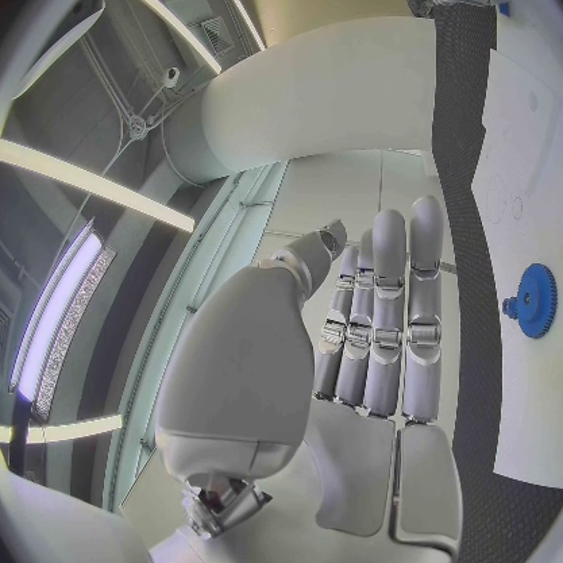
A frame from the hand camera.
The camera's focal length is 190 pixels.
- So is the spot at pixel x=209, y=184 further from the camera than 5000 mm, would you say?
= no
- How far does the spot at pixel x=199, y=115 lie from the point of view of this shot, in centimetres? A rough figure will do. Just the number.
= 126
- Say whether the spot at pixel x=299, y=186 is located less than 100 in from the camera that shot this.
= yes
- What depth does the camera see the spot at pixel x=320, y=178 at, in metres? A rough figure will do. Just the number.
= 1.63
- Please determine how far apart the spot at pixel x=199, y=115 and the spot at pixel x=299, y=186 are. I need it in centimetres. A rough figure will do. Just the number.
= 106
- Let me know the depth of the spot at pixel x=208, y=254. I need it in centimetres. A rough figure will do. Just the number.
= 184
